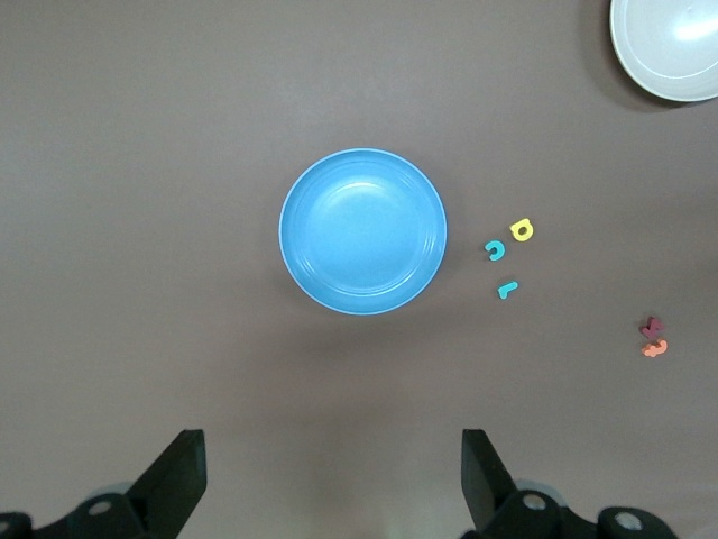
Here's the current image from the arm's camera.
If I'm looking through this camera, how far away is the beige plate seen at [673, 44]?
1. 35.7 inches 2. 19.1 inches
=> 2.
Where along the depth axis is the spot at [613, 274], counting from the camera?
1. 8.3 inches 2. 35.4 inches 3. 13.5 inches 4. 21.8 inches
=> 4.
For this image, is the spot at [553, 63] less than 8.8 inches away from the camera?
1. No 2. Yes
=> 1.
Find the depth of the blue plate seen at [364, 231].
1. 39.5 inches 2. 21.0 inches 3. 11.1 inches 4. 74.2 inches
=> 2.
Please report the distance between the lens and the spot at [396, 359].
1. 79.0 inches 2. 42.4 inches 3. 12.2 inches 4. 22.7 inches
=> 4.
